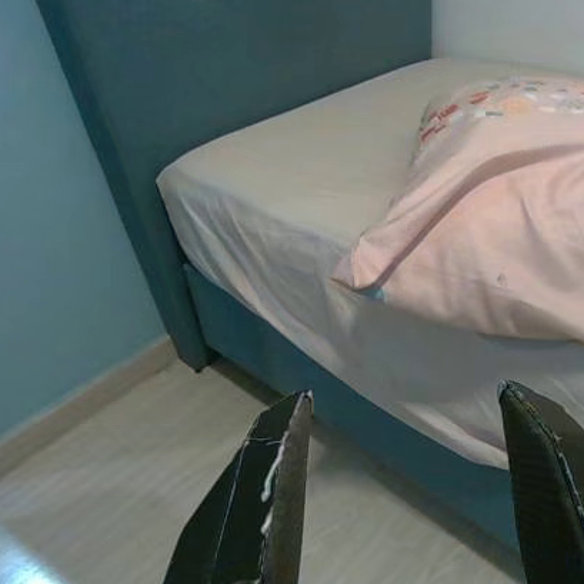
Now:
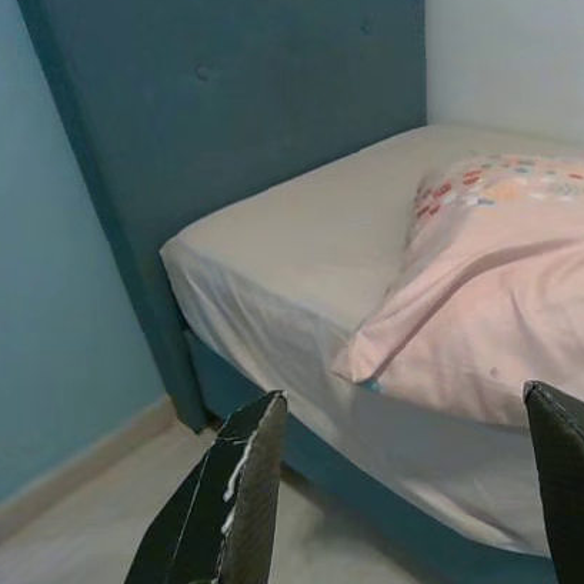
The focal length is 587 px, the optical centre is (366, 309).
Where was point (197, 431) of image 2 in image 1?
[198, 370]
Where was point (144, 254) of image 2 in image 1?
[141, 185]
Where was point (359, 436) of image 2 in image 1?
[360, 360]
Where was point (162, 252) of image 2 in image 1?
[158, 180]
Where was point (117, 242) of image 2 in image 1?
[113, 170]
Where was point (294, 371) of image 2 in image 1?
[295, 297]
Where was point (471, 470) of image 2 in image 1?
[475, 389]
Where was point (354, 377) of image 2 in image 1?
[357, 282]
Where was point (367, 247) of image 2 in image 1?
[370, 173]
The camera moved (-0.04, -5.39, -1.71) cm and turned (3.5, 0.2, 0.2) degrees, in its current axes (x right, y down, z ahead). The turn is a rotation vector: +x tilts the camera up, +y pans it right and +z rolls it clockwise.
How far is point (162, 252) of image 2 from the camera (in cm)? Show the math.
Same point in image 1: (158, 180)
Lens distortion: small
Without the rotation = (158, 180) rotated by (-3.5, -0.2, -0.2) degrees = (158, 218)
Parallax in y = 218 - 252 = -34 px
Pixels from centre = 218 - 309 = -91 px
Depth = (focal length * move down - pixels from centre * move ahead) / parallax = (587 * (-5.39) - (-91) * (-1.71)) / (-34) = (-3163.93 - 155.61) / (-34) = -3319.54 / (-34) = 97.6 cm
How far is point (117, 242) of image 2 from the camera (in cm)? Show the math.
Same point in image 1: (113, 170)
Lens distortion: small
Without the rotation = (113, 170) rotated by (-3.5, -0.2, -0.2) degrees = (113, 208)
Parallax in y = 208 - 242 = -34 px
Pixels from centre = 208 - 309 = -101 px
Depth = (focal length * move down - pixels from centre * move ahead) / parallax = (587 * (-5.39) - (-101) * (-1.71)) / (-34) = (-3163.93 - 172.71) / (-34) = -3336.64 / (-34) = 98.1 cm
